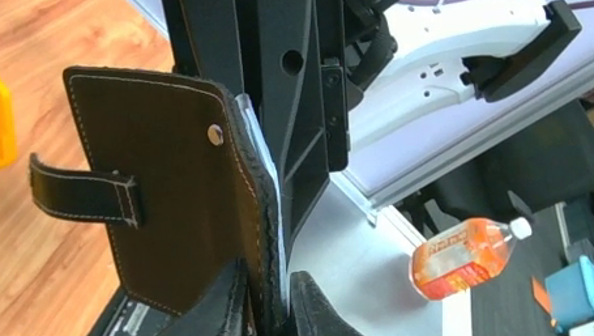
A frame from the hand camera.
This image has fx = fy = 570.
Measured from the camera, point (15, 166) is 0.53 m away.
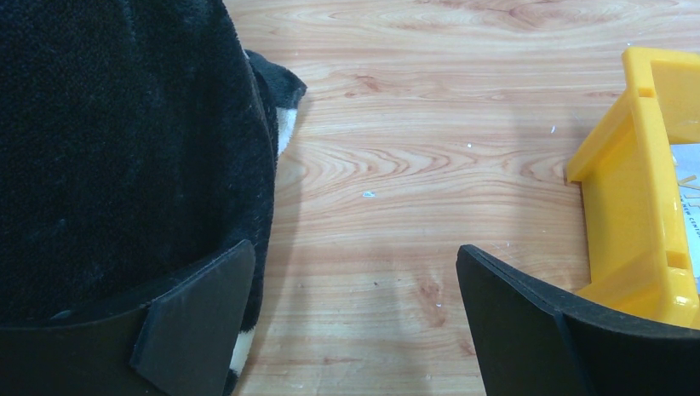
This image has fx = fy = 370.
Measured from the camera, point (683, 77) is 0.19 m away.
